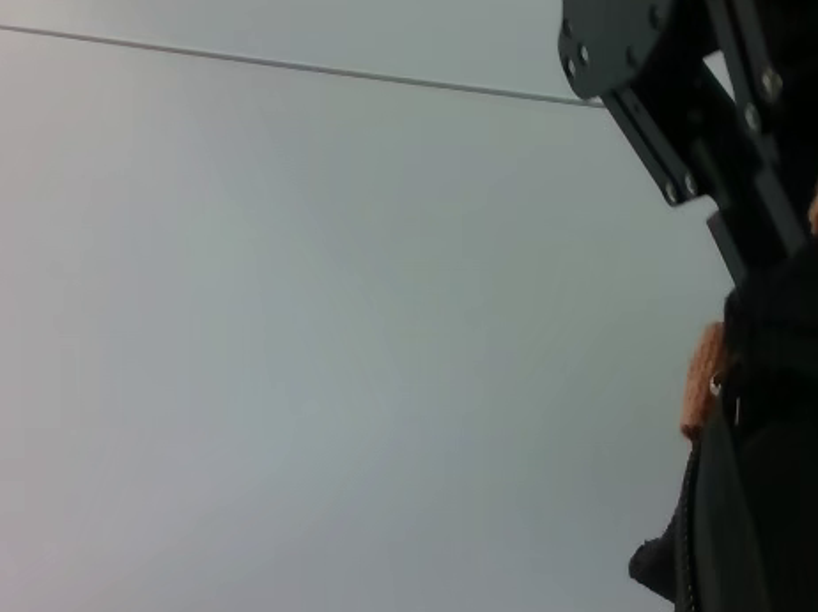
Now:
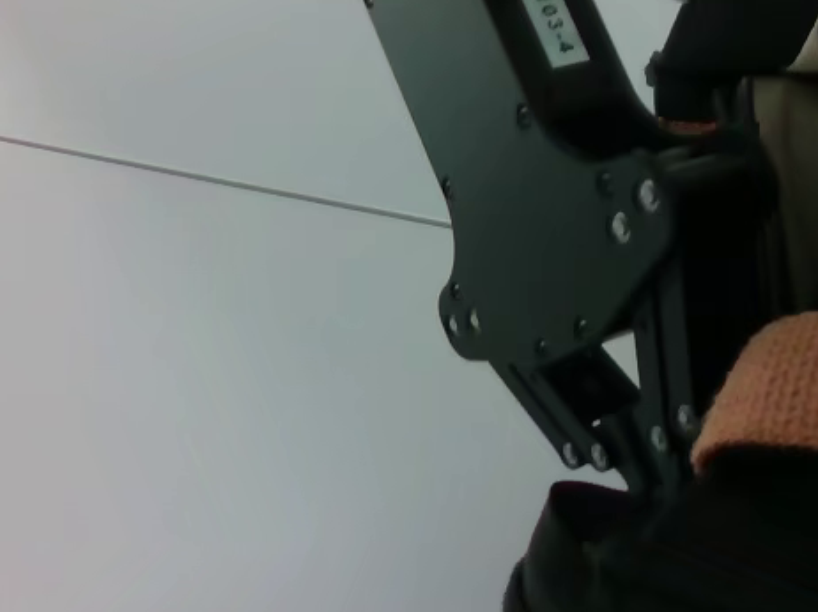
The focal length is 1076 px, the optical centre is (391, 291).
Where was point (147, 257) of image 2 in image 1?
[216, 150]
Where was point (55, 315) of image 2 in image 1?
[131, 212]
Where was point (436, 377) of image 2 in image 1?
[511, 254]
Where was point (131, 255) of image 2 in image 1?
[200, 149]
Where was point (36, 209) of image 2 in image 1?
[104, 109]
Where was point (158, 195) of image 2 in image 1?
[222, 88]
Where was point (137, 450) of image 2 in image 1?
[219, 338]
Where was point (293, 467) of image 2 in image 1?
[372, 349]
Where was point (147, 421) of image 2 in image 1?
[227, 311]
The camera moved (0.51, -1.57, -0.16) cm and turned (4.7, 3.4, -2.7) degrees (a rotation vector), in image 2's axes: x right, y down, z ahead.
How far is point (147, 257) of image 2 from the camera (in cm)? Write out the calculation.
In image 1: (216, 150)
Lens distortion: small
Without the rotation = (216, 150) rotated by (-4.7, -3.4, 2.7) degrees = (156, 228)
Shift in y = 228 - 257 = -29 px
Pixels from centre = 228 - 291 = -63 px
Depth = (focal length · move down - pixels from centre · move ahead) / shift = (1076 · (-1.57) - (-63) · (-0.16)) / (-29) = (-1689.32 - 10.08) / (-29) = -1699.4 / (-29) = 58.6 cm
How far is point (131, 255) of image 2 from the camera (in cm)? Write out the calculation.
In image 1: (200, 149)
Lens distortion: small
Without the rotation = (200, 149) rotated by (-4.7, -3.4, 2.7) degrees = (140, 226)
Shift in y = 226 - 255 = -29 px
Pixels from centre = 226 - 291 = -65 px
Depth = (focal length · move down - pixels from centre · move ahead) / shift = (1076 · (-1.57) - (-65) · (-0.16)) / (-29) = (-1689.32 - 10.4) / (-29) = -1699.72 / (-29) = 58.6 cm
